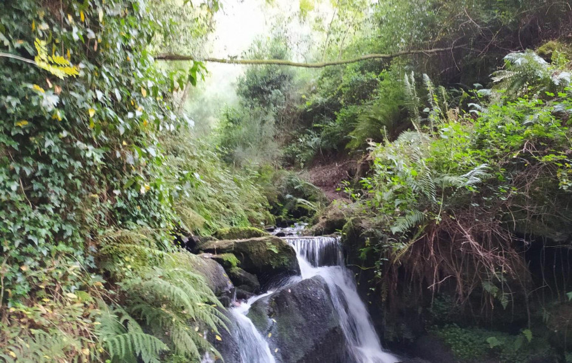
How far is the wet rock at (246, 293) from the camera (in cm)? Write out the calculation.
Edge pixels: (236, 294), (254, 294)
True span ≈ 28.4 cm
Span in the image = 254 − 236 = 18 px
Focal length ≈ 350 px
Distance = focal length × true span ÷ span in the image = 350 × 28.4 ÷ 18 = 552.2 cm
